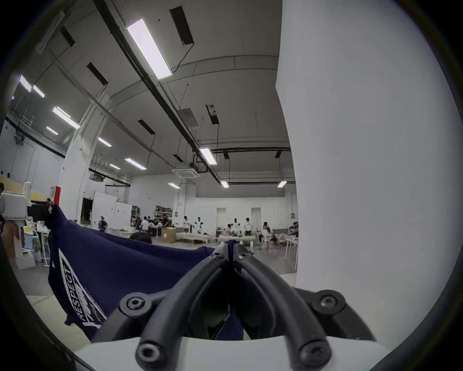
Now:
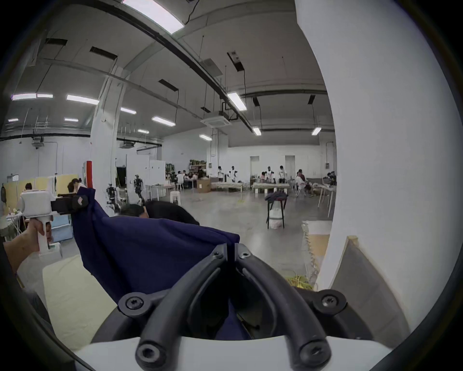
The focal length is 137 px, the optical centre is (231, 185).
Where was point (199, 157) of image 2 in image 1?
[165, 204]
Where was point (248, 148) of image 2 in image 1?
[215, 199]
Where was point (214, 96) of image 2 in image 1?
[187, 147]
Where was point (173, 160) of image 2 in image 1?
[140, 203]
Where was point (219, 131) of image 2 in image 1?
[188, 181]
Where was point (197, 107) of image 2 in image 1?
[170, 154]
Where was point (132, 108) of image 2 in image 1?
[109, 141]
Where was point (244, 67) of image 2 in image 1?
[219, 121]
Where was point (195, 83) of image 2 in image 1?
[172, 131]
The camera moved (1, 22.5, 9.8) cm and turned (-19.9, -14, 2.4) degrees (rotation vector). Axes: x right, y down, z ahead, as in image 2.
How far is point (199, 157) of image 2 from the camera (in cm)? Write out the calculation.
In image 1: (165, 204)
Lens distortion: too large to triangulate
Estimated depth ≈ 844.1 cm
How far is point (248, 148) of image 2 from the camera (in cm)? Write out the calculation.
In image 1: (215, 199)
Lens distortion: small
Without the rotation = (215, 199) rotated by (19.9, 14, -2.4) degrees = (249, 150)
Parallax in y = 150 − 148 = 2 px, too small to triangulate
Estimated depth ≈ 784.3 cm
